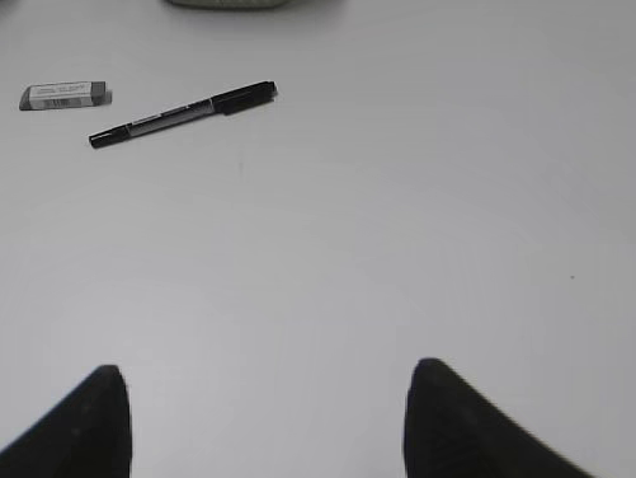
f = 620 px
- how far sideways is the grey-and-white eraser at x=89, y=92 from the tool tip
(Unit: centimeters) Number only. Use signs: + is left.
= 12.3
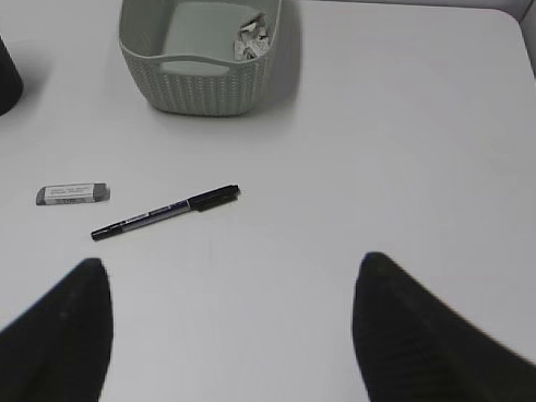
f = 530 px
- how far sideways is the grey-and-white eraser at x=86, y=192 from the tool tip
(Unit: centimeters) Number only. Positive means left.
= 12.9
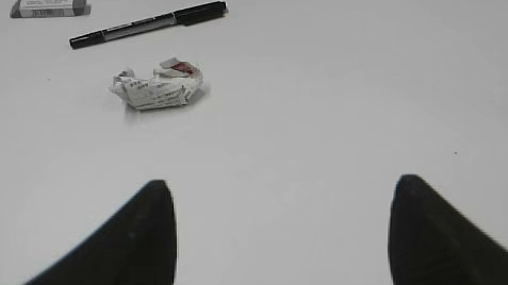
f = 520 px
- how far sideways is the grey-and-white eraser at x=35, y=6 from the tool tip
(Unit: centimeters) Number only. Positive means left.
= 21.0
